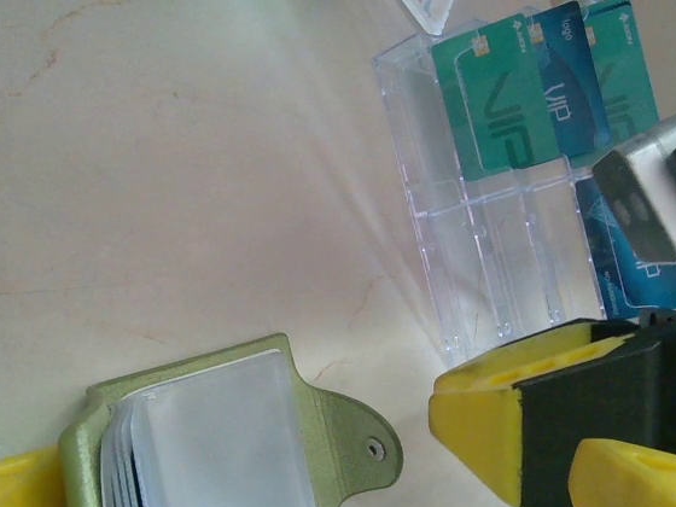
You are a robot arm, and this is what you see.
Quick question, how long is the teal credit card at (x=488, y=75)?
8.2 cm
